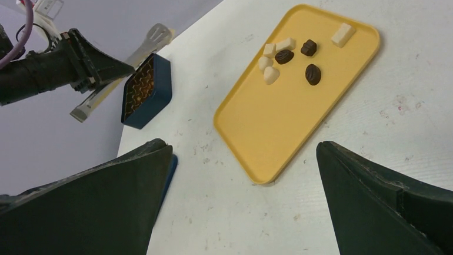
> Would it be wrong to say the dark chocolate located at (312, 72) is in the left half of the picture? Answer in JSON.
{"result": "yes"}
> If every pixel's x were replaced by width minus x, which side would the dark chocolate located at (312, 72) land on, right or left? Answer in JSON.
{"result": "left"}
